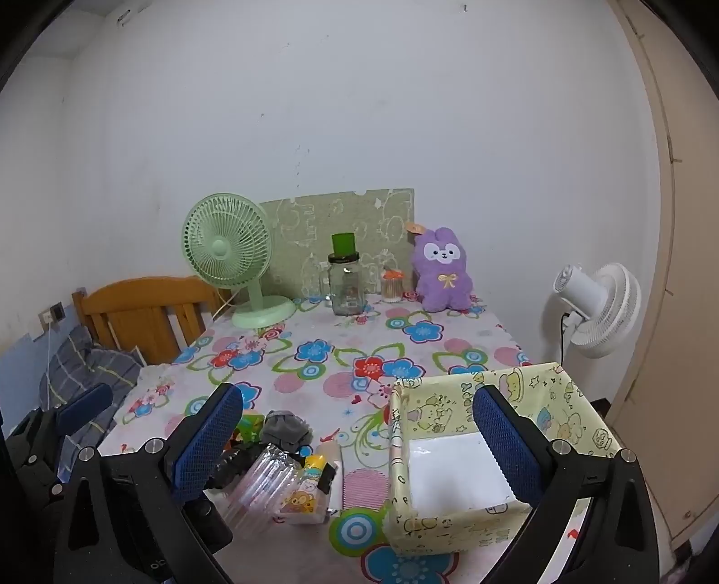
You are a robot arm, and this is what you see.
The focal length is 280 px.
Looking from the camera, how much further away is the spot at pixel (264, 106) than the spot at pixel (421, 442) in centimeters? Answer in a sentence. The depth of the spot at pixel (264, 106) exceeds that of the spot at pixel (421, 442) by 33.3 cm.
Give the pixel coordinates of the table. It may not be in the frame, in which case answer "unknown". (341, 359)
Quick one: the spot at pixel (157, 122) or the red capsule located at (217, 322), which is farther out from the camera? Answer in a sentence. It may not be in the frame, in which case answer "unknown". unknown
